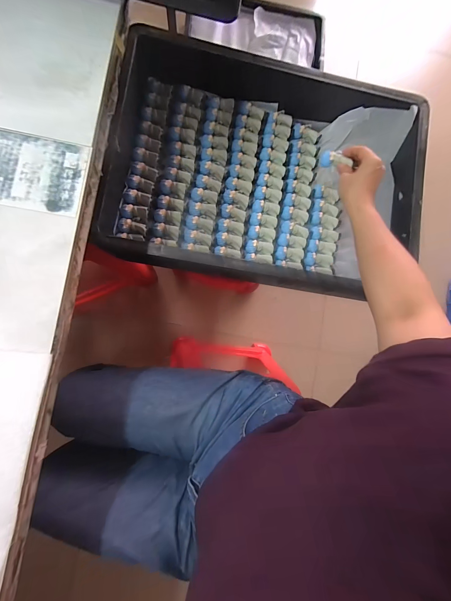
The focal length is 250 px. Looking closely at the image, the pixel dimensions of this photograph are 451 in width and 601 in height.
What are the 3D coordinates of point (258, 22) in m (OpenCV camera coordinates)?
(0.143, -1.217, 1.076)

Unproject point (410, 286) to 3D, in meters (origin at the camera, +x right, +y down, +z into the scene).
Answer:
(0.236, -0.018, 0.314)

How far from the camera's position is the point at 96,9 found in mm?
275

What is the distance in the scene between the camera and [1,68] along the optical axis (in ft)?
0.859

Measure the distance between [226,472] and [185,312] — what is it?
79.5 centimetres

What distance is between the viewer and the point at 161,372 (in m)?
0.446

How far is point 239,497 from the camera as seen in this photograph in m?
0.286

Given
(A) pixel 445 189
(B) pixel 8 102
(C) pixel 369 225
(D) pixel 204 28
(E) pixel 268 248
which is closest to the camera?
(B) pixel 8 102

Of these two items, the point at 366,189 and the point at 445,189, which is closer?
the point at 366,189

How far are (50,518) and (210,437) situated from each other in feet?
0.878

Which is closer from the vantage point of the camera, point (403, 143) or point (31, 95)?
point (31, 95)

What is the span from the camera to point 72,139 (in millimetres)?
262

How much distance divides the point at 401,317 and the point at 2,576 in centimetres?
48.9

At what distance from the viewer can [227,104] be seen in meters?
0.523

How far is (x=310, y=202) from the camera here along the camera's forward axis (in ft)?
1.685

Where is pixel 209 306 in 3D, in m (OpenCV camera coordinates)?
(-0.066, 0.025, 1.022)

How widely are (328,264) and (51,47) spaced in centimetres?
51.4

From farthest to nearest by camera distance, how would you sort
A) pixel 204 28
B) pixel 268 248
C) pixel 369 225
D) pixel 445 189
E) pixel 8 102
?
pixel 445 189, pixel 204 28, pixel 268 248, pixel 369 225, pixel 8 102

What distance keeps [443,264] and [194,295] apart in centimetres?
124.8

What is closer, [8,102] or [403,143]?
[8,102]

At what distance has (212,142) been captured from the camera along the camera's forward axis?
0.515 meters

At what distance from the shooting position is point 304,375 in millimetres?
1141

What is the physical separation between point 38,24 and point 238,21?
123.2 cm
